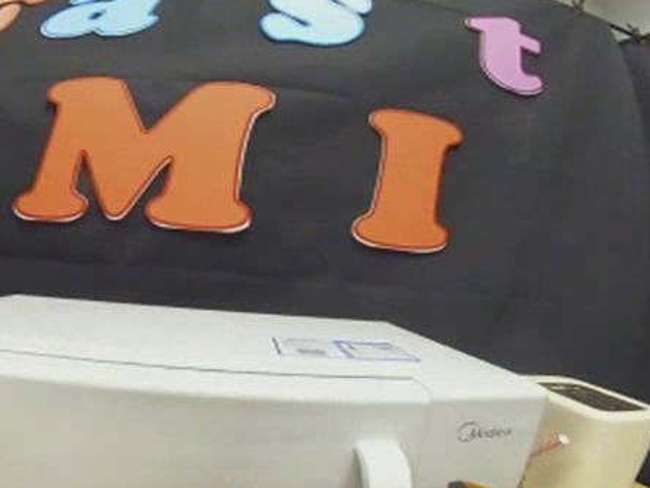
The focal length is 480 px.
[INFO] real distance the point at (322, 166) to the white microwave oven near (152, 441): 20.9 in
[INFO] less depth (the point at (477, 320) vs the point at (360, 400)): The point at (360, 400)
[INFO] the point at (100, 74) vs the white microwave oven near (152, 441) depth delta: 18.8 in
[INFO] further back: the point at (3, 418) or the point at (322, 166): The point at (322, 166)
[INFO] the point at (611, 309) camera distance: 26.0 in
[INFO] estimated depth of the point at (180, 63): 25.8 in
